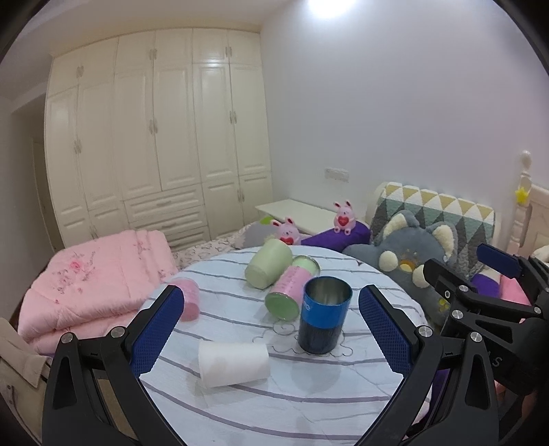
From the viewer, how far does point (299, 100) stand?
63.17 inches

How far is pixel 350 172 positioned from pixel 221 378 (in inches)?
57.46

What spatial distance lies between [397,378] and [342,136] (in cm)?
148.7

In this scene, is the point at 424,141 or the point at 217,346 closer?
the point at 217,346

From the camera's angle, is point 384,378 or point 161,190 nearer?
point 384,378

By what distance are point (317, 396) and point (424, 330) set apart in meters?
0.22

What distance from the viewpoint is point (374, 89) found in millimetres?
1000

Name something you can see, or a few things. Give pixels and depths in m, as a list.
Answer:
- blue cup [324, 315]: 0.240 m
- folded pink quilt [92, 284]: 0.677 m

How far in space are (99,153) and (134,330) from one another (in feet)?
6.81

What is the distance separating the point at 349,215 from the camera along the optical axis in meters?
1.00

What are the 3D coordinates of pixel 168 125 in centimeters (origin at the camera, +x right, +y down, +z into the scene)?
(-93.4, -93.4, 163.2)

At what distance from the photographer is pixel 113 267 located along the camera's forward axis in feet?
2.77

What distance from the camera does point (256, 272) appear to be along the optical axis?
1.400 ft

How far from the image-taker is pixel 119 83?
1.23 meters

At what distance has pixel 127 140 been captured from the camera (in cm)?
147.3

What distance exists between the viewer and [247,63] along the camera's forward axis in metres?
1.79

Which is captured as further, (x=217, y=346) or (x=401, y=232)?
(x=401, y=232)

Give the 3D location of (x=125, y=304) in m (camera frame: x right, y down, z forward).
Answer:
(-0.566, 0.304, 0.644)
